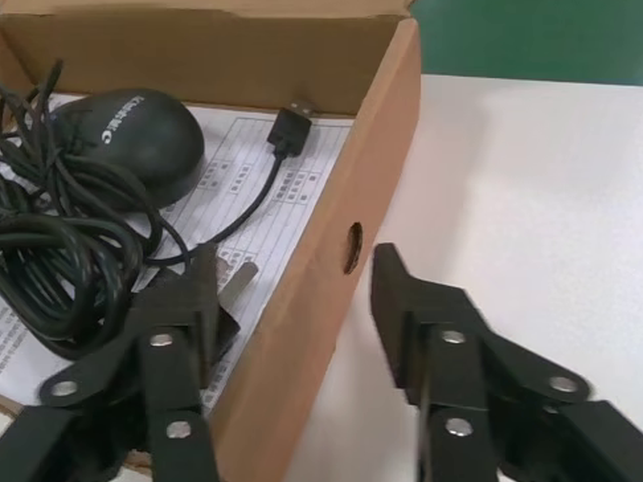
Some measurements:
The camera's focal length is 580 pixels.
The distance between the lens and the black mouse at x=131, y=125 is 0.233 m.
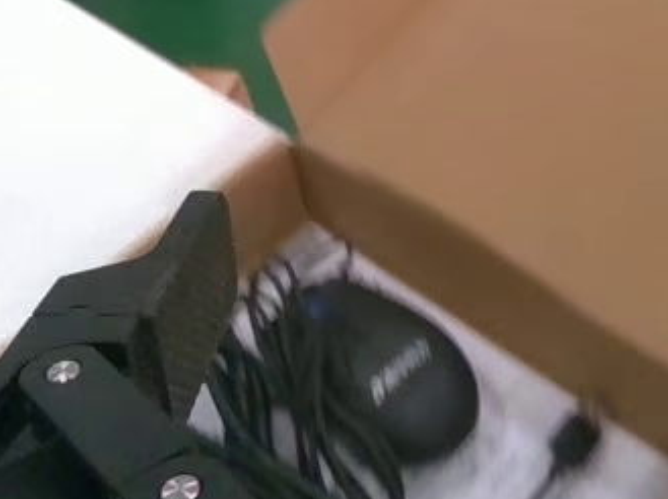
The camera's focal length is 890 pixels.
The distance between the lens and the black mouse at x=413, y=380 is 0.322 m.
